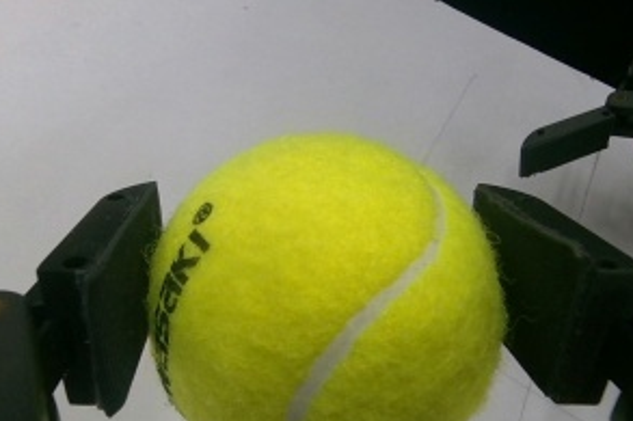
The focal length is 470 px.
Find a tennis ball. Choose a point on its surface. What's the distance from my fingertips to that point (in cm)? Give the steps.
Where the fingertips would meet: pixel (305, 236), depth: about 10.8 cm
Tennis ball: pixel (327, 307), depth: about 6.9 cm
Forward = object depth - fingertip depth = 6.9 - 10.8 = -3.9 cm
Right of the fingertips: about 0.2 cm
Down from the fingertips: about 1.2 cm
Total distance = sqrt(forward^2 + right^2 + down^2) = sqrt((-3.9)^2 + 0.2^2 + 1.2^2) = 4.1 cm
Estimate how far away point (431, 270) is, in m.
0.072
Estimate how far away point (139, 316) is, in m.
0.096
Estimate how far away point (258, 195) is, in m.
0.077
